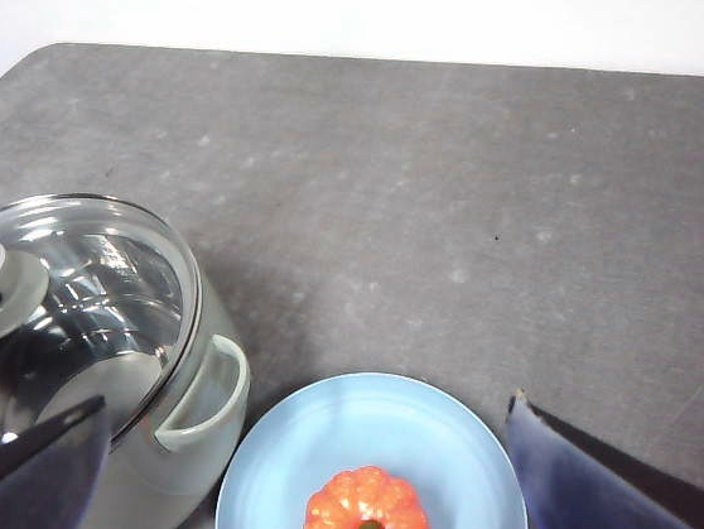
Rejecting the object shown higher in the frame, which of the lid or the pumpkin would be chosen?
[A] the lid [B] the pumpkin
[B] the pumpkin
From this camera angle, which side of the steamer should you search to find the pumpkin: right or left?
[A] right [B] left
[A] right
If the pumpkin were moved to the other side of the lid, which way would it travel in the picture, right or left?
[A] right [B] left
[B] left
After spinning the image half a turn, is the steamer on the right-hand side?
[A] yes [B] no
[A] yes
To set a sponge in the opposite half of the image from the lid, should the robot put it in the right or left half?
[A] right [B] left
[A] right
